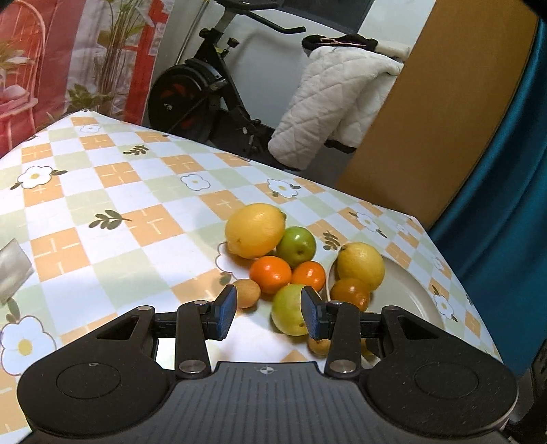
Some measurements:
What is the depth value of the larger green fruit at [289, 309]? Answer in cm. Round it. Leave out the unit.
21
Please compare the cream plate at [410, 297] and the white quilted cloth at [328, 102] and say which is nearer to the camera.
cream plate
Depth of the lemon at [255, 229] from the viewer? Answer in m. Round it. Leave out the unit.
0.25
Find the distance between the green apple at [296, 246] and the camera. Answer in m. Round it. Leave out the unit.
0.28
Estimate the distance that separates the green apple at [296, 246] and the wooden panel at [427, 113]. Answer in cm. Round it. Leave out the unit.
56
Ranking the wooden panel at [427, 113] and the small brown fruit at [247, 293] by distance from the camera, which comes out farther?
wooden panel
